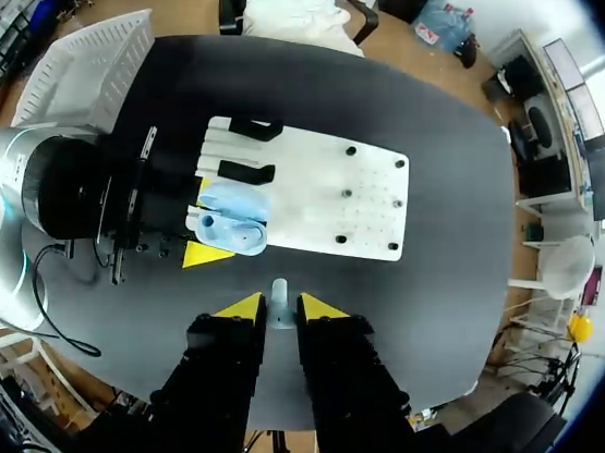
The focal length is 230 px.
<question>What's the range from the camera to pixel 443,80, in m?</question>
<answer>1.248 m</answer>
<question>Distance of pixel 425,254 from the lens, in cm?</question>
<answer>32.8 cm</answer>
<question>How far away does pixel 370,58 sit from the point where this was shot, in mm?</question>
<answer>1148 mm</answer>
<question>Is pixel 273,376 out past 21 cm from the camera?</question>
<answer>Yes</answer>
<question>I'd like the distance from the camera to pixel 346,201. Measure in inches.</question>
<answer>11.9 in</answer>
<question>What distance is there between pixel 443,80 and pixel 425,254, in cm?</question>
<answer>171.5 cm</answer>
